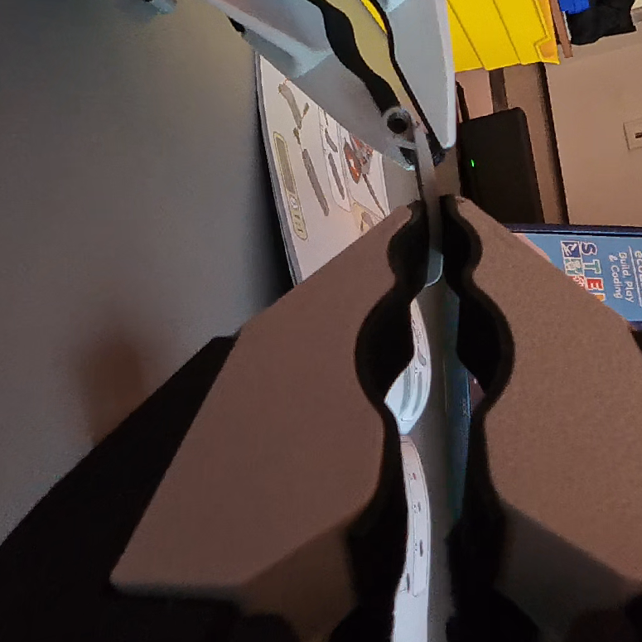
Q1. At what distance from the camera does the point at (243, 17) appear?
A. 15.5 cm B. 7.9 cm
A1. A

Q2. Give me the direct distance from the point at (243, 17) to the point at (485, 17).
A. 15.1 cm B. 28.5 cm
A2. B

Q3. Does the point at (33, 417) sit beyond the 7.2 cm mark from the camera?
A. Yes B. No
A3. A

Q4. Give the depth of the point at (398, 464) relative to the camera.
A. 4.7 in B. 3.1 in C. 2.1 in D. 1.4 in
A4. B

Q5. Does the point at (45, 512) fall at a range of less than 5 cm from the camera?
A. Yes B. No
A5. B

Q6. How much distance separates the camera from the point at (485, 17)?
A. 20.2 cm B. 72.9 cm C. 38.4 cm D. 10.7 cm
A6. C

